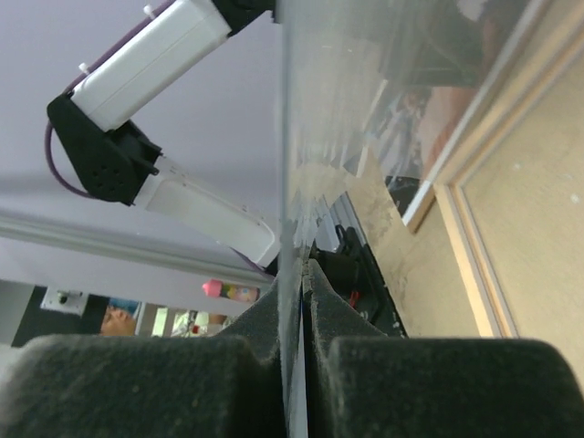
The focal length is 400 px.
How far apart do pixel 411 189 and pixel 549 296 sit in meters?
0.250

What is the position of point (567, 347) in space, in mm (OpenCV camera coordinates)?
(192, 89, 265)

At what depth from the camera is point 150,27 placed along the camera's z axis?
1.283 ft

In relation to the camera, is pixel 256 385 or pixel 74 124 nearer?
pixel 256 385

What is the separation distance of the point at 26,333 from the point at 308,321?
1.443m

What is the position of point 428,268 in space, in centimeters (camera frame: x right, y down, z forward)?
(15.6, 5.7, 44.5)

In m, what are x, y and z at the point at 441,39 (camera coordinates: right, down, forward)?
(0.144, -0.173, 0.377)

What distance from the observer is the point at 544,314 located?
287mm

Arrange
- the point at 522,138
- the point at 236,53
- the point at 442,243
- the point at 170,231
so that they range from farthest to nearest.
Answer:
the point at 170,231 → the point at 236,53 → the point at 442,243 → the point at 522,138

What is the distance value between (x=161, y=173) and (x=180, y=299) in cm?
74.8

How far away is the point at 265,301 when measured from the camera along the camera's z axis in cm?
9.9

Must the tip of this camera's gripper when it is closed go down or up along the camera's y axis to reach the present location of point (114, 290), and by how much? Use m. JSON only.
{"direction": "down", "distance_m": 0.191}

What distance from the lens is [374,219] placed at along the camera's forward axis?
2.016 feet

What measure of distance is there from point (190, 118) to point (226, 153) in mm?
97

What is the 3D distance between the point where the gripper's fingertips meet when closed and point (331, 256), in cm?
45.2

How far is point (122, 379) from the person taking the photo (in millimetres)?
32

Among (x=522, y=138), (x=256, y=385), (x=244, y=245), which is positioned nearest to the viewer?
(x=256, y=385)

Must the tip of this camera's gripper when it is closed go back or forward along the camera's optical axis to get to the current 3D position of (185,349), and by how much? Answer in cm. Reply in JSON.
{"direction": "back", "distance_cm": 11.5}

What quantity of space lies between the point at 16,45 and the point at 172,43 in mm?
455

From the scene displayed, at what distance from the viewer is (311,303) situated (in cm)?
9.7

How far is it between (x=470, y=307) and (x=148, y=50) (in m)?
0.401

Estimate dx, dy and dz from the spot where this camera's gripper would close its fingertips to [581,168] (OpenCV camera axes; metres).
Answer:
(0.211, -0.055, 0.134)

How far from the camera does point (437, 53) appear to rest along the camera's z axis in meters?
0.387

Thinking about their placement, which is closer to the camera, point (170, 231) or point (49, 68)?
point (49, 68)

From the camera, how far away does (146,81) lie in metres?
0.417

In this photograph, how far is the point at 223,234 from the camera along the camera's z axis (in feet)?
1.734

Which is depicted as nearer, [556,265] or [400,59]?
[556,265]
